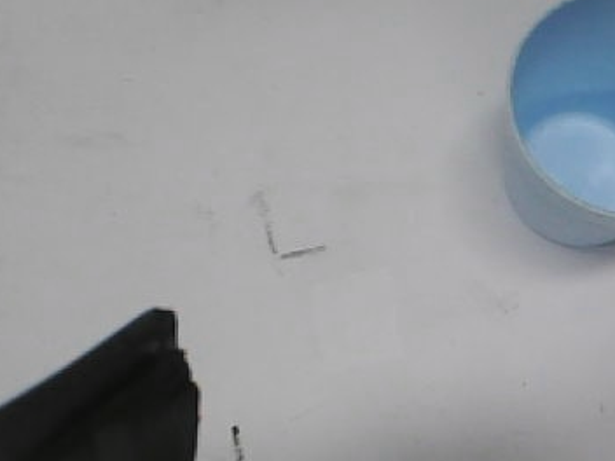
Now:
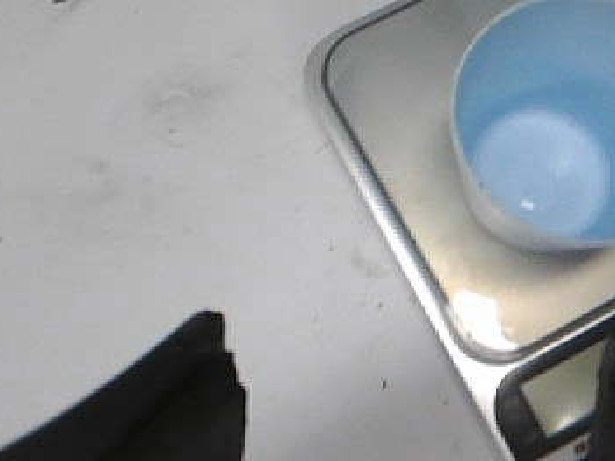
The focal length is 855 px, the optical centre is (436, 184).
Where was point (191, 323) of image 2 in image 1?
on the gripper
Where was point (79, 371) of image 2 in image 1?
[420, 59]
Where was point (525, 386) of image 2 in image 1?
out of view
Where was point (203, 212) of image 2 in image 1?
out of view
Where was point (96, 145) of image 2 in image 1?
out of view
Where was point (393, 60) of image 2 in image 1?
out of view
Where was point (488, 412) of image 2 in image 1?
out of view
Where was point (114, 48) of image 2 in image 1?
out of view
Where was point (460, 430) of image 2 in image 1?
out of view
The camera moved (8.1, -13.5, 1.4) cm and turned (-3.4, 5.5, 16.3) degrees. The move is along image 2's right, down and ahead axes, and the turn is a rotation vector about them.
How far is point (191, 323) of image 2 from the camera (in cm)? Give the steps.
In image 1: it moves with the camera, so can't triangulate
Depth ≈ 11.2 cm
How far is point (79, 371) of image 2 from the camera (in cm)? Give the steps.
In image 1: (420, 59)
Lens distortion: small
With the camera's turn undone = (420, 59) rotated by (3.4, -5.5, -16.3) degrees = (296, 28)
Parallax in y = 28 − 371 = -343 px
Pixels from centre = 28 − 184 = -156 px
Depth = (focal length × move down − pixels from centre × move ahead) ÷ parallax = (855 × (-13.5) − (-156) × 1.4) ÷ (-343) = (-11542.5 − (-218.4)) ÷ (-343) = -11324.1 ÷ (-343) = 33.0 cm
